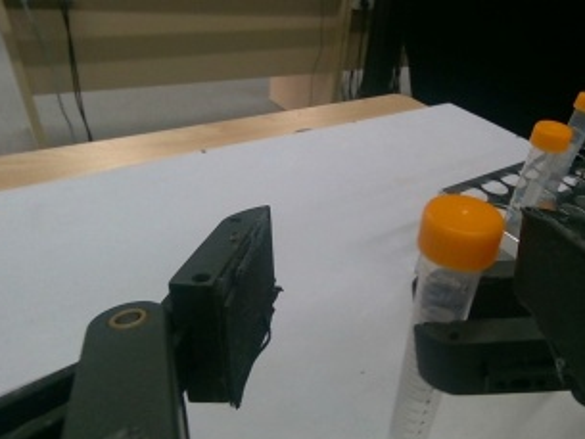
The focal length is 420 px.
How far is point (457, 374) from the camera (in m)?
0.120
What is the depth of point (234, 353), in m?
0.079
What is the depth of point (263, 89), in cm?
249.0
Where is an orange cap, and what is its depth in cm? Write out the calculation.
Location: (461, 221)
Edges: (420, 222), (498, 242)
Span in pixels = sqrt((498 - 420)**2 + (242 - 222)**2) = 81 px
Real span ~ 2.1 cm
Depth = focal length * real span / span in pixels = 420 * 2.1 / 81 = 10.9 cm
